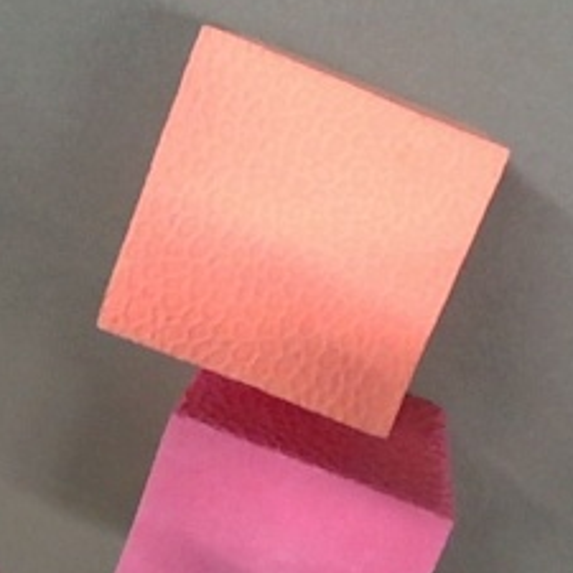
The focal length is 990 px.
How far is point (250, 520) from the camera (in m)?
0.195
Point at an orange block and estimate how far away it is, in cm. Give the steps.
Location: (306, 215)
Edges: (148, 174), (449, 291)
Span in the image = sqrt((449 - 148)**2 + (291 - 174)**2) = 323 px
Actual span ~ 5.9 cm
Depth = focal length * actual span / span in the image = 990 * 5.9 / 323 = 18.1 cm
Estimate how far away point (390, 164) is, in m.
0.178
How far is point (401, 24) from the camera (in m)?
0.233
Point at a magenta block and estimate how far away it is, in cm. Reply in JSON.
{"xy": [289, 528], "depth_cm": 19.5}
